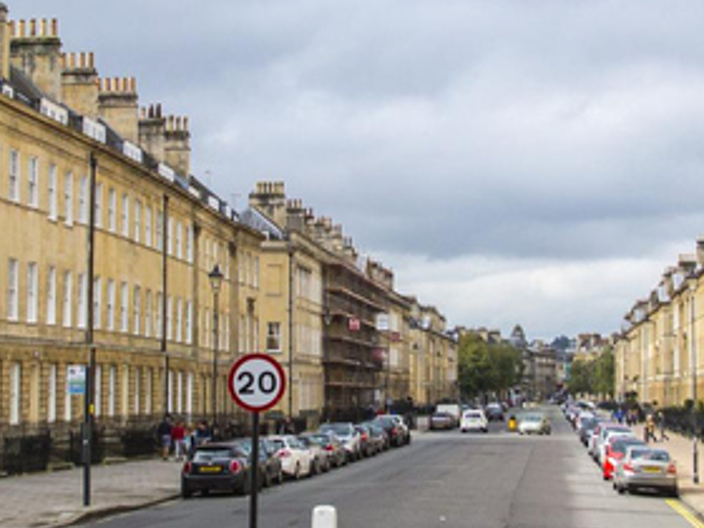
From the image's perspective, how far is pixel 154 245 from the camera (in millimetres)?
66300

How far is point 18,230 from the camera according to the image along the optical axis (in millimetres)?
50130

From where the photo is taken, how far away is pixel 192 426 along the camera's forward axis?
6641 cm

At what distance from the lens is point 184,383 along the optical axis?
71608mm

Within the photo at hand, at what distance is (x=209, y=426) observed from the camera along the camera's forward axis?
67.5 meters

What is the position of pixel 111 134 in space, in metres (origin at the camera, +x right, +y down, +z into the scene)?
(-11.58, -6.28, 65.77)

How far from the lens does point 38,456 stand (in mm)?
45809

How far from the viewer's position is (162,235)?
67.0 metres

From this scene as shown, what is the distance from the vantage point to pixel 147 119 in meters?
73.5

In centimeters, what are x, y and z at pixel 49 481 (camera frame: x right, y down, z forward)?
(-887, 637, 4018)

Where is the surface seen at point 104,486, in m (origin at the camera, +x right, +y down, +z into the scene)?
(-6.88, 6.19, 38.09)

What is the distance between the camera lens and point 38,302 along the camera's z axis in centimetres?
5202
